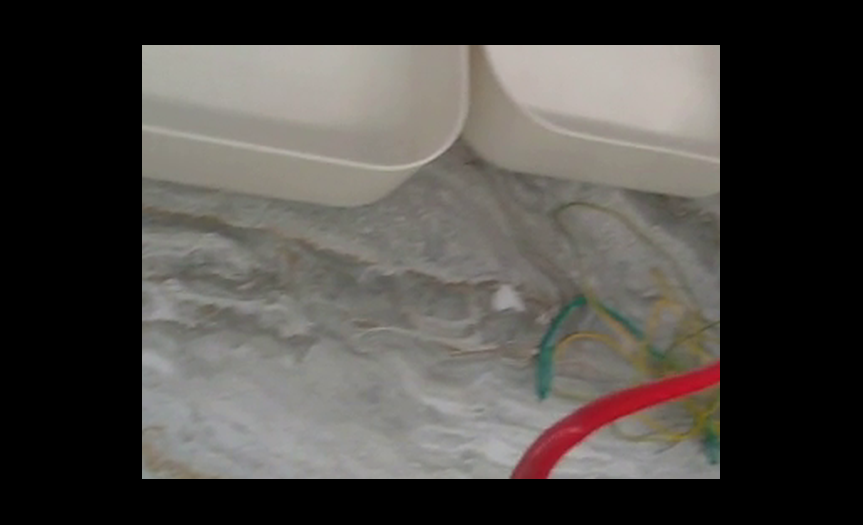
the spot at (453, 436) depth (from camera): 37.0 cm
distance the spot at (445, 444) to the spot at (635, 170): 21.2 cm
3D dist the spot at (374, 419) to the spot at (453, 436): 4.7 cm
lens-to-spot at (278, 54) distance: 39.5 cm
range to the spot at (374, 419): 35.7 cm
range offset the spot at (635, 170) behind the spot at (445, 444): 5.6 cm
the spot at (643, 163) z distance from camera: 41.2 cm
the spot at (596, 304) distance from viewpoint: 43.4 cm
